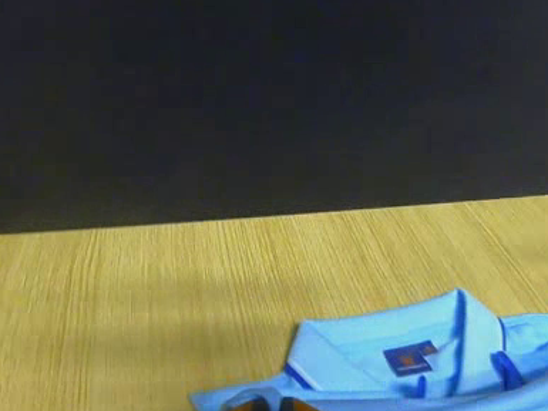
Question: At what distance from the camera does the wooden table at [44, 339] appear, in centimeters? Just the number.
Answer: 29.1

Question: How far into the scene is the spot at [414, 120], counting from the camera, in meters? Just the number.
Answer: 0.351

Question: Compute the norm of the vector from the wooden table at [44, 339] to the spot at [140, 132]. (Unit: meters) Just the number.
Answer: 0.188

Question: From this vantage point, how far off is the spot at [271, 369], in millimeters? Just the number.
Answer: 289

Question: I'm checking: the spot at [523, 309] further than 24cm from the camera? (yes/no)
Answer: Yes.

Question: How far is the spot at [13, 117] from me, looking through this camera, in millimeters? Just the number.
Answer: 288

